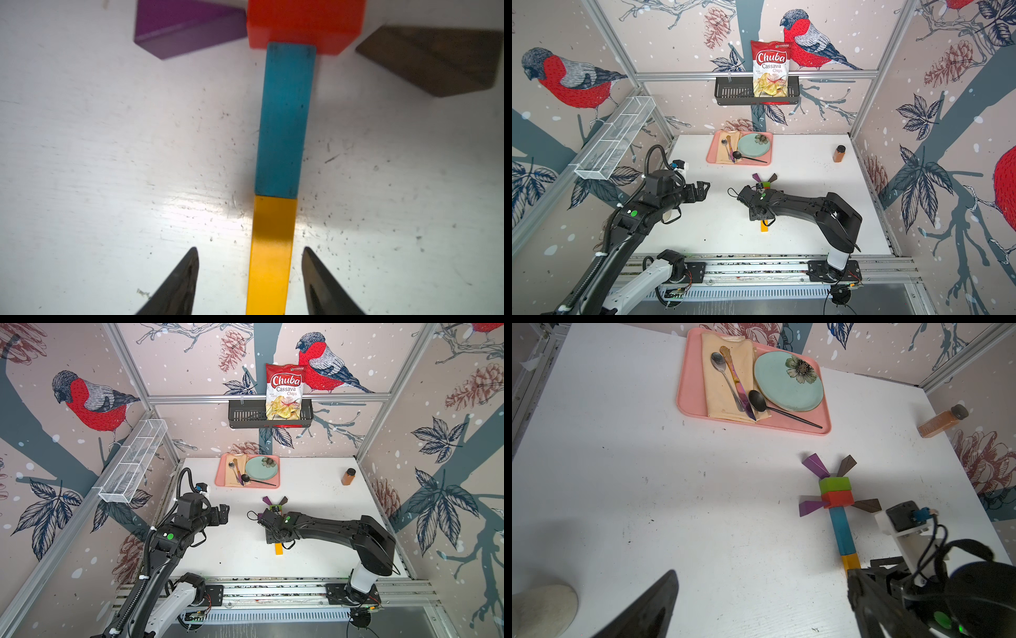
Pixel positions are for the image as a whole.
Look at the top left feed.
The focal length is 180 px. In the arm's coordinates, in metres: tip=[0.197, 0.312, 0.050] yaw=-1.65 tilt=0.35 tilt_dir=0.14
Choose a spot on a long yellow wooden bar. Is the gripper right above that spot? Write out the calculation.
Long yellow wooden bar: at (273, 245)
Spot straight below the gripper: (255, 229)
Error right in the image: about 0.013 m
Error up in the image: about -0.011 m
Image right, in the arm's axes = (cos(yaw), sin(yaw)) = (cos(-1.65), sin(-1.65)) = (-0.079, -0.997)
Image up, in the arm's axes = (-sin(yaw), cos(yaw)) = (0.997, -0.079)
Move = error right * image right + error up * image up = 0.013 * (-0.079, -0.997) + (-0.011) * (0.997, -0.079) = (-0.012, -0.012) m
Target = tip + move = (0.197, 0.312) + (-0.012, -0.012) = (0.185, 0.300) m
Length of the move = sqrt((-0.012)^2 + (-0.012)^2) = 0.017 m
Lined up (within 0.02 m)? 0.017 < 0.02, so yes
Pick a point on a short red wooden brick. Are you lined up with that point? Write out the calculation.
Short red wooden brick: at (305, 21)
Spot straight below the gripper: (255, 229)
Error right in the image: about 0.026 m
Error up in the image: about 0.115 m
Image right, in the arm's axes = (cos(yaw), sin(yaw)) = (cos(-1.65), sin(-1.65)) = (-0.079, -0.997)
Image up, in the arm's axes = (-sin(yaw), cos(yaw)) = (0.997, -0.079)
Move = error right * image right + error up * image up = 0.026 * (-0.079, -0.997) + 0.115 * (0.997, -0.079) = (0.113, -0.035) m
Target = tip + move = (0.197, 0.312) + (0.113, -0.035) = (0.310, 0.277) m
Length of the move = sqrt(0.113^2 + (-0.035)^2) = 0.118 m
Lined up (within 0.02 m)? 0.118 >= 0.02, so no
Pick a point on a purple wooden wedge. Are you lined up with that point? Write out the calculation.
Purple wooden wedge: at (188, 27)
Spot straight below the gripper: (255, 229)
Error right in the image: about -0.037 m
Error up in the image: about 0.115 m
Image right, in the arm's axes = (cos(yaw), sin(yaw)) = (cos(-1.65), sin(-1.65)) = (-0.079, -0.997)
Image up, in the arm's axes = (-sin(yaw), cos(yaw)) = (0.997, -0.079)
Move = error right * image right + error up * image up = -0.037 * (-0.079, -0.997) + 0.115 * (0.997, -0.079) = (0.118, 0.028) m
Target = tip + move = (0.197, 0.312) + (0.118, 0.028) = (0.315, 0.340) m
Length of the move = sqrt(0.118^2 + 0.028^2) = 0.121 m
Lined up (within 0.02 m)? 0.121 >= 0.02, so no
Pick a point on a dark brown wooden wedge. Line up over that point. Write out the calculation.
Dark brown wooden wedge: at (436, 59)
Spot straight below the gripper: (255, 229)
Error right in the image: about 0.096 m
Error up in the image: about 0.099 m
Image right, in the arm's axes = (cos(yaw), sin(yaw)) = (cos(-1.65), sin(-1.65)) = (-0.079, -0.997)
Image up, in the arm's axes = (-sin(yaw), cos(yaw)) = (0.997, -0.079)
Move = error right * image right + error up * image up = 0.096 * (-0.079, -0.997) + 0.099 * (0.997, -0.079) = (0.091, -0.104) m
Target = tip + move = (0.197, 0.312) + (0.091, -0.104) = (0.288, 0.208) m
Length of the move = sqrt(0.091^2 + (-0.104)^2) = 0.138 m
Lined up before moving (within 0.02 m)? 0.138 >= 0.02, so no
